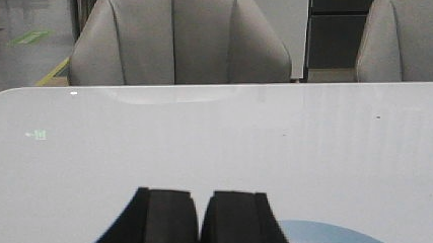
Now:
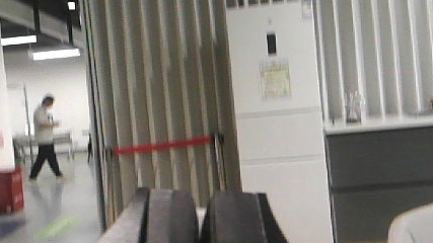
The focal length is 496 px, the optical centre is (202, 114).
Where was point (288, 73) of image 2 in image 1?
out of view
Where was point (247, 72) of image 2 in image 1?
out of view
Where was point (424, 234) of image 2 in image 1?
[407, 8]
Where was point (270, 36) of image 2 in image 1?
out of view
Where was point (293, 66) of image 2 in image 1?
out of view
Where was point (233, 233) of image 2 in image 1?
on the gripper
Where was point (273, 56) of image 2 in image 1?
out of view
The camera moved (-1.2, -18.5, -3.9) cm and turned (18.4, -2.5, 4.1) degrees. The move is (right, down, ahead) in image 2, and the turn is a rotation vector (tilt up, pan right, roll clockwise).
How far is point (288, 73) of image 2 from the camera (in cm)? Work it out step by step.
Match in image 1: out of view, so can't triangulate
Estimated depth ≈ 345.3 cm
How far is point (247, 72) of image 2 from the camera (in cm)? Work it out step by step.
Match in image 1: out of view, so can't triangulate
Estimated depth ≈ 347.3 cm
